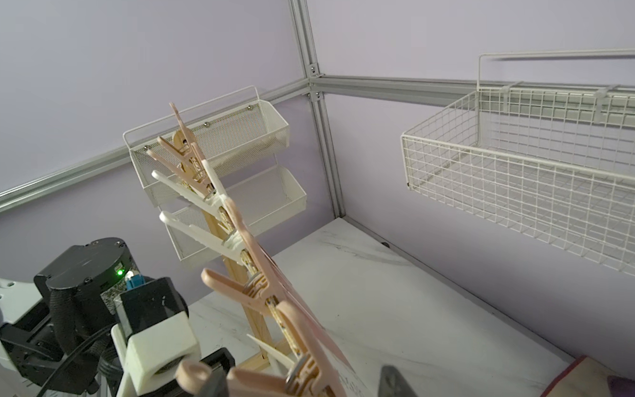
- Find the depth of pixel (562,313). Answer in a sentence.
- Along the camera's viewing axis, pixel (562,313) is 0.537 m out.
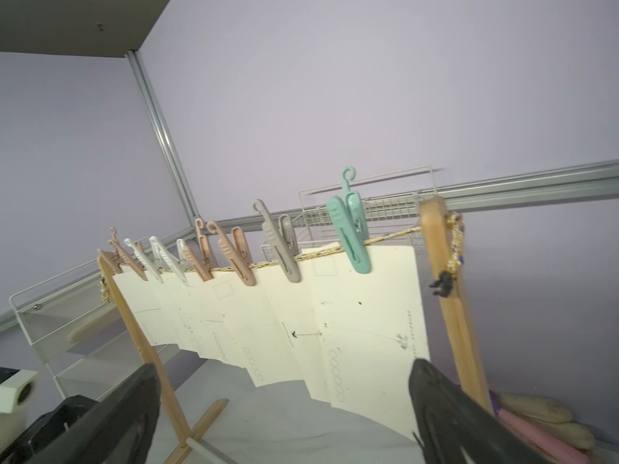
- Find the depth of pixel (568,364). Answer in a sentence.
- Along the camera's viewing axis, pixel (568,364) is 0.455 m out.
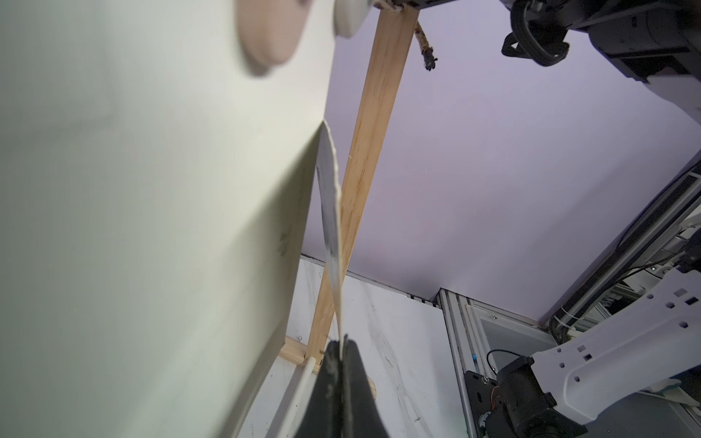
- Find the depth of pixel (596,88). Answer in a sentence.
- Along the camera's viewing axis, pixel (596,88) is 0.420 m out.
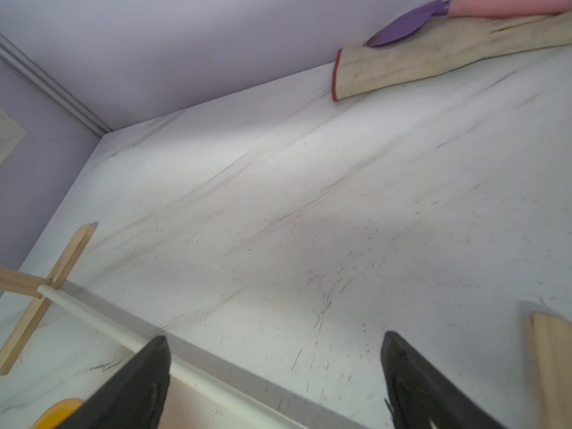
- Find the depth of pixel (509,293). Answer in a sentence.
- Along the camera's viewing axis, pixel (509,293) is 0.179 m out.
